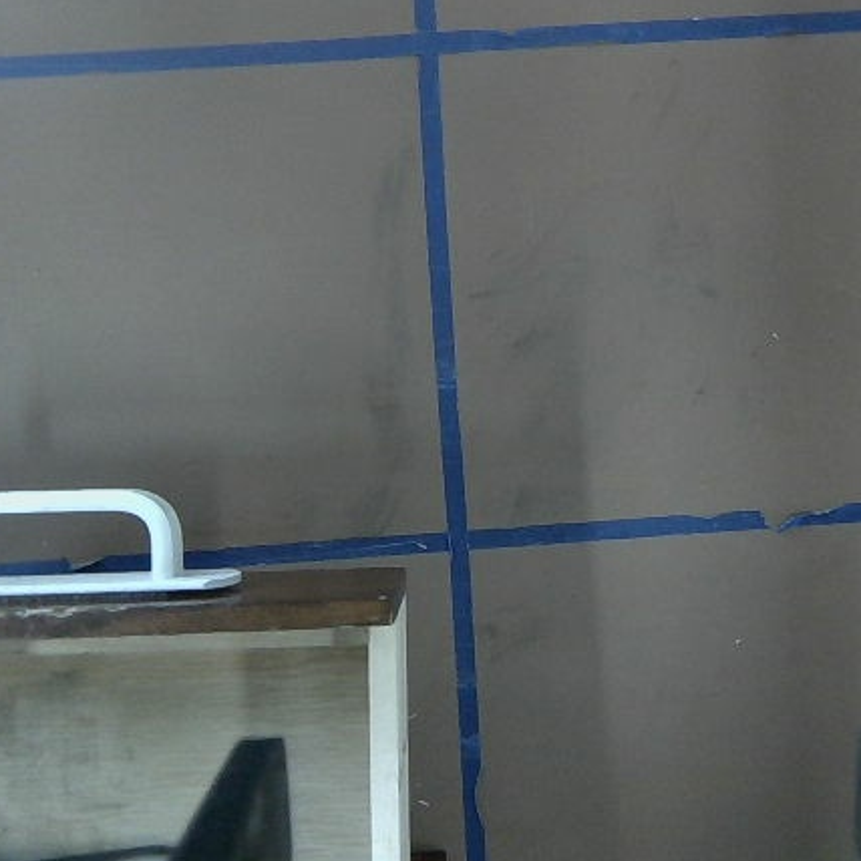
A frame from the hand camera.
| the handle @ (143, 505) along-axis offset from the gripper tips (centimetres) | 16 |
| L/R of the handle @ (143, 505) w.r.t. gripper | left |
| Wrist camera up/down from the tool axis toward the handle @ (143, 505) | up |
